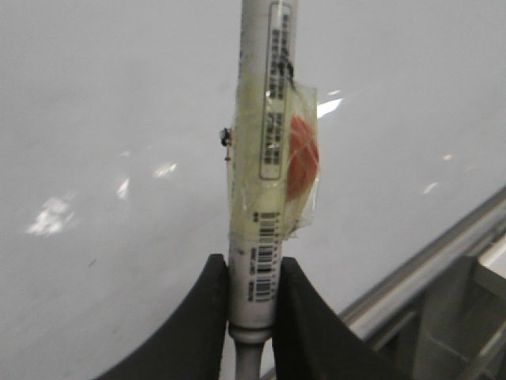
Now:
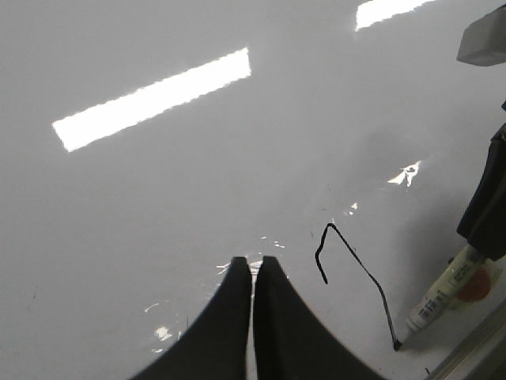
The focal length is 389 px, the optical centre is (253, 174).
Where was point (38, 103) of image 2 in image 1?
out of view
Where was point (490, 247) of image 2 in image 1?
moved
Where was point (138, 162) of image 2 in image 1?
out of view
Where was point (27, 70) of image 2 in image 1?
out of view
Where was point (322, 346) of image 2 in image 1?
on the gripper
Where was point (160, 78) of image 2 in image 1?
out of view
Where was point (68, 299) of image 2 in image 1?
out of view
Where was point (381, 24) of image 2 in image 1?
out of view
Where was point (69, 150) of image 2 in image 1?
out of view
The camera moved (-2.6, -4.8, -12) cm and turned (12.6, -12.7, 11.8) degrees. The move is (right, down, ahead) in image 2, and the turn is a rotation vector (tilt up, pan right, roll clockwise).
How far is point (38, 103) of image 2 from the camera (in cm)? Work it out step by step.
Same point in image 1: out of view, so can't triangulate
Depth ≈ 31.6 cm
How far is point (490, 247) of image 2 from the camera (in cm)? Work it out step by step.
Same point in image 1: it moved, so can't triangulate
Depth ≈ 25.5 cm
